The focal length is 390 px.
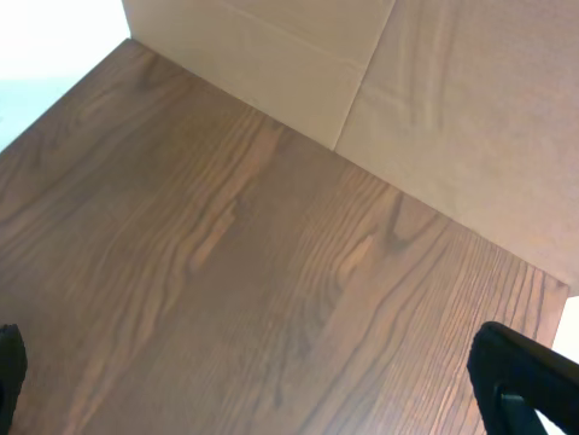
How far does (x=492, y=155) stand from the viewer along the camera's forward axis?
46.1cm

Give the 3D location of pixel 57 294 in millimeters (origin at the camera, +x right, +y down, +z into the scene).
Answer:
(-304, 101, 486)

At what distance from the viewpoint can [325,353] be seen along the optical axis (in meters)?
0.503

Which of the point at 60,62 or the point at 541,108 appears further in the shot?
the point at 60,62

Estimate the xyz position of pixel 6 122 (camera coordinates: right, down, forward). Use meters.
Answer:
(-0.417, -0.140, 0.538)

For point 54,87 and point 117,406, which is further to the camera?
point 54,87

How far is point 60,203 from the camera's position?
1.754 ft

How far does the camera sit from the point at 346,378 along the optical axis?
49.5 centimetres

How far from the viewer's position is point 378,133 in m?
0.529

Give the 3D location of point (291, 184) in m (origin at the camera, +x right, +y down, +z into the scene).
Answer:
(0.001, -0.050, 0.588)

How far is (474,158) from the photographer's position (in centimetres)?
47.9

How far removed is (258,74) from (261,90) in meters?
0.032

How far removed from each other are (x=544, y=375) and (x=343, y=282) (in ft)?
1.528

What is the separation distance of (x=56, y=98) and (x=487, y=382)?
2.284ft

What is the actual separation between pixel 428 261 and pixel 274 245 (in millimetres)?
219

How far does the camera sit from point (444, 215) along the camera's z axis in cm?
59.9

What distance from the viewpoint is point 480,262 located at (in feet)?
1.904

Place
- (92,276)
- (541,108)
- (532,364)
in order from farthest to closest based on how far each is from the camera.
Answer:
(92,276)
(541,108)
(532,364)

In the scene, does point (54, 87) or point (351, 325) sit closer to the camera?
point (351, 325)

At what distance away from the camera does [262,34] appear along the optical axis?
0.497 metres

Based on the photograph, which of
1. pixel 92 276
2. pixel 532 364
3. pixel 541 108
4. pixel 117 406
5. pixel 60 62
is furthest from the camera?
pixel 60 62

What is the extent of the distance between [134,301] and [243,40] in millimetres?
377

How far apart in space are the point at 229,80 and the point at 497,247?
0.472 metres
